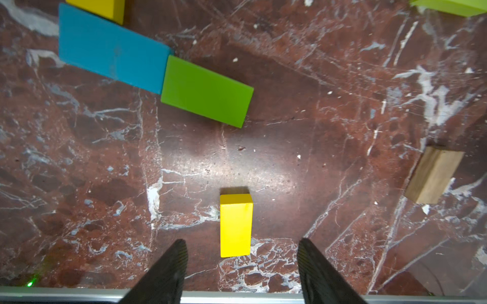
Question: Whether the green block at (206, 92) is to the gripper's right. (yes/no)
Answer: no

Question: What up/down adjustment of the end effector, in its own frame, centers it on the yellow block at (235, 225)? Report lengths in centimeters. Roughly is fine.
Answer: down 4 centimeters

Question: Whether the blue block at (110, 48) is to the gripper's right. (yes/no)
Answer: no

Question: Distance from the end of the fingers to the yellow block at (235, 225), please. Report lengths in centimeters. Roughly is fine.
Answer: 7 centimeters

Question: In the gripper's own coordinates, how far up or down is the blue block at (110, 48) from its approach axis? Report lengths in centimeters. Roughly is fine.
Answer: up 9 centimeters

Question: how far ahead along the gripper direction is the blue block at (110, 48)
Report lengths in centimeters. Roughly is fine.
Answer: 6 centimeters

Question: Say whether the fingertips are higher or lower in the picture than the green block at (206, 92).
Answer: lower

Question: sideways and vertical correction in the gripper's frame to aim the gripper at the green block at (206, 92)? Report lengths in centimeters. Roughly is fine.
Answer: left 3 centimeters, then up 7 centimeters

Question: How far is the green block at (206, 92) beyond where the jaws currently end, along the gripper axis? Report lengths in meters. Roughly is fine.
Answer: 0.06 meters

